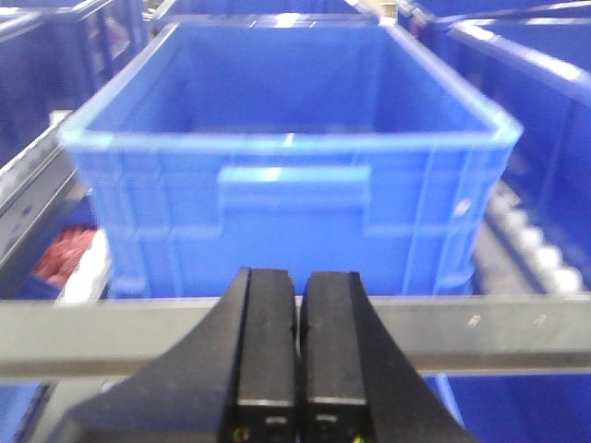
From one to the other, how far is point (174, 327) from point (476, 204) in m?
0.257

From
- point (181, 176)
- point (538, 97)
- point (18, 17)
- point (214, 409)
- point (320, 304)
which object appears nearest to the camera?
point (214, 409)

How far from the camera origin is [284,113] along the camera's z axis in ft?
2.385

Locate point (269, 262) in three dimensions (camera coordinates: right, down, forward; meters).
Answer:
(-0.013, 0.047, 0.360)

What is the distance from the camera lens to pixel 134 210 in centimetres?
34.1

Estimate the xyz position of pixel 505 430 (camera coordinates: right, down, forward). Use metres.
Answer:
(0.386, 0.401, 0.809)

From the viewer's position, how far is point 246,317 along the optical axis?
0.098 m

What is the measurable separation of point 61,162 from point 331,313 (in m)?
0.659

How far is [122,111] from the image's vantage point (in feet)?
1.359

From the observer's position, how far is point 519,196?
542 millimetres

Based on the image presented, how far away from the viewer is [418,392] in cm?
7.6

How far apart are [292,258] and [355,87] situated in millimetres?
418

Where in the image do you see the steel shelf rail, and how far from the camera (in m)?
(480, 327), 0.382 m

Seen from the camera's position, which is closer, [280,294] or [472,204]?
[280,294]

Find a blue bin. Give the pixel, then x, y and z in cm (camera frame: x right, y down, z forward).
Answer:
(287, 185), at (0.1, -1.2, 31.7)

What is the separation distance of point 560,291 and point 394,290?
157mm

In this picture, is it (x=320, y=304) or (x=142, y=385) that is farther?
(x=320, y=304)

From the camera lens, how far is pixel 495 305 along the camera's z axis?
1.229ft

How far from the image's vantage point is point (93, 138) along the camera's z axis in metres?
0.312
